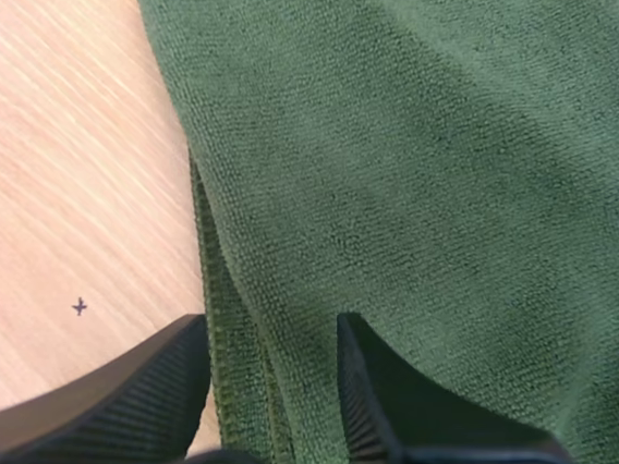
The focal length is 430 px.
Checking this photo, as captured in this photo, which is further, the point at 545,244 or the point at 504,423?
the point at 545,244

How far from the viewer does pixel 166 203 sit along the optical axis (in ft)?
0.506

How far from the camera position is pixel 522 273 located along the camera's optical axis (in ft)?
0.491

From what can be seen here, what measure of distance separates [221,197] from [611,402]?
5.85 inches

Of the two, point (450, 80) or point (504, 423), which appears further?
point (450, 80)

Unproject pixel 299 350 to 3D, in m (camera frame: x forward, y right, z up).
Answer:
(0.131, -0.003, -0.036)

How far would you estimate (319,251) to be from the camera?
0.470ft

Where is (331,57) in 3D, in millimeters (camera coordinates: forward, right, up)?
(162, 9, 68)

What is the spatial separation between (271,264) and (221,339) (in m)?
0.028

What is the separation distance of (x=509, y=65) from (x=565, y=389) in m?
0.123

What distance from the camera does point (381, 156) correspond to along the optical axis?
0.156 m

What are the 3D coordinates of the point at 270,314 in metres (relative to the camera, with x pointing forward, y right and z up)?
(0.131, -0.012, -0.025)

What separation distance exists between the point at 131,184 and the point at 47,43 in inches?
2.58

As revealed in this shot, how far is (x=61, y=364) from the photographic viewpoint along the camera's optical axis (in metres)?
0.140

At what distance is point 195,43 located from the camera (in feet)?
0.516

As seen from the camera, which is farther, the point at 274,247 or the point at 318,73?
the point at 318,73

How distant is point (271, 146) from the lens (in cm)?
15.1

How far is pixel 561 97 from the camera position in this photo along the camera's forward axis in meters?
0.165

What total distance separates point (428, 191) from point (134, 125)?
0.367 feet

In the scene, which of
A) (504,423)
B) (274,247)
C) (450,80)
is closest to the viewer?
(504,423)

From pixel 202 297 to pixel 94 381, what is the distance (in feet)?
0.233

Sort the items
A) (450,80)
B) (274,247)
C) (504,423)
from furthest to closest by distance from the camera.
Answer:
(450,80)
(274,247)
(504,423)

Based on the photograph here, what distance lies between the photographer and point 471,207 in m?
0.154
